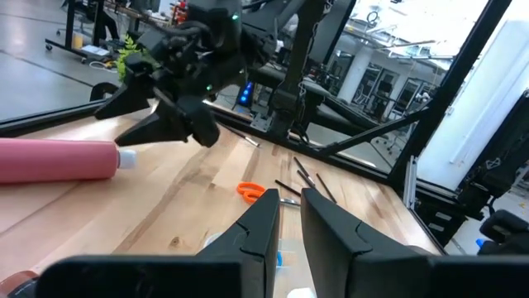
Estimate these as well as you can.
- Quick check: fingertips to the orange handle at 250,194, along the approach axis, how far (cm)?
- Roughly 30.8cm
- how far is the orange handle at 250,194 off the gripper centerline, left or right (cm)?
- Left 3.8cm
